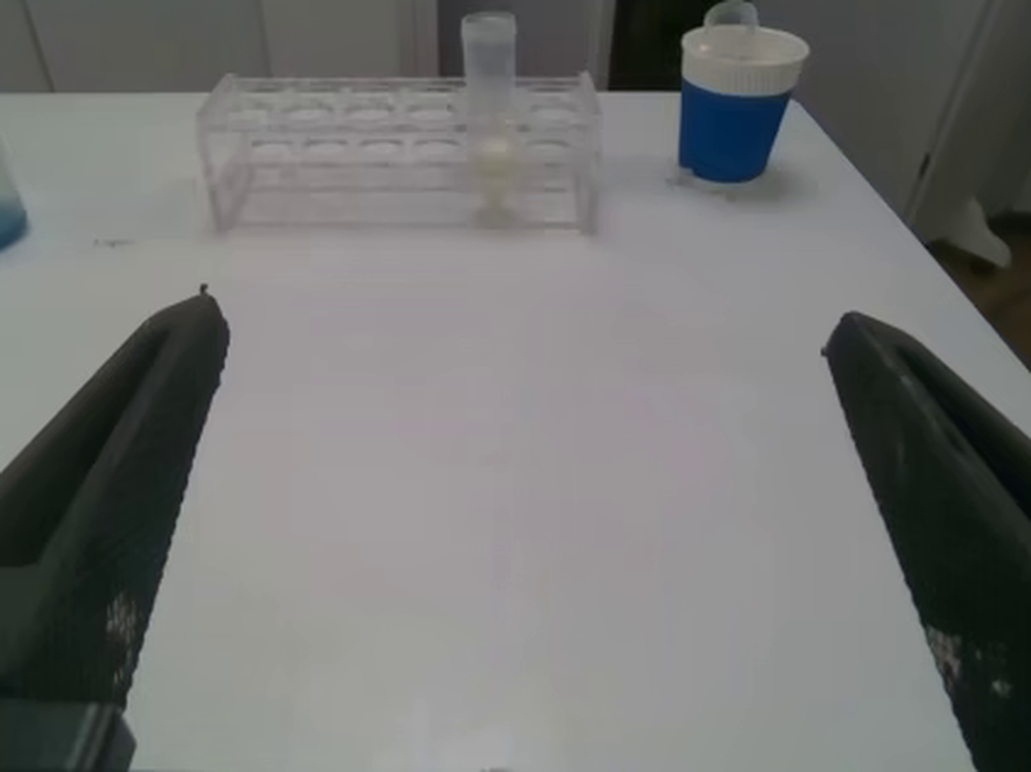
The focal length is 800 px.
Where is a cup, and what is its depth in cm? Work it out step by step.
Position in the image: (746, 59)
Edges: (682, 76), (783, 113)
Span in the image = sqrt((783 - 682)^2 + (113 - 76)^2) = 108 px
True span: about 6.8 cm
Distance = focal length * true span / span in the image = 800 * 6.8 / 108 = 50.4 cm
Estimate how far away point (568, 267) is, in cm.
46.2
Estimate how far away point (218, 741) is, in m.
0.252
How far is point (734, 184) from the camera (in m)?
0.537
